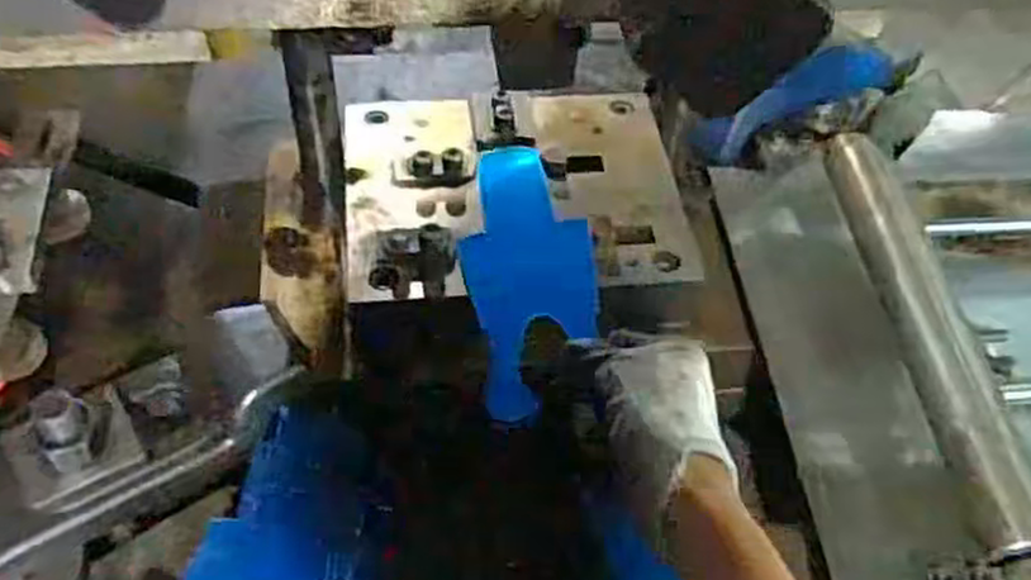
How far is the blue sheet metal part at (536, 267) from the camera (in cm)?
51.1
